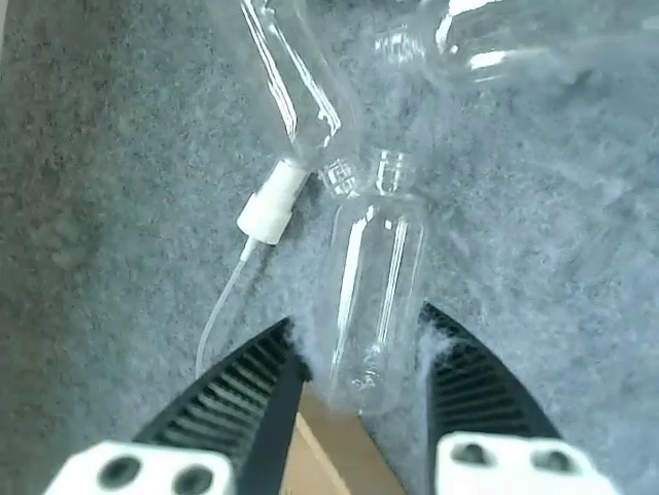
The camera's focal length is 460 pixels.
Operator: If I'm looking through this camera, how far away is pixel 516,174?
Robot: 192 mm
Operator: What's the camera's distance to pixel 242,238?
Robot: 249 mm
Operator: Find the depth of pixel 19,85.
Robot: 293 mm
Operator: Find the distance between pixel 64,90 and the camera.
Robot: 279 mm
Operator: Has pixel 463,91 got more than 100 mm of space between it and the camera? Yes or no?
Robot: yes
Operator: How far into the scene is pixel 462,149, counting from the camera?
Robot: 198 mm
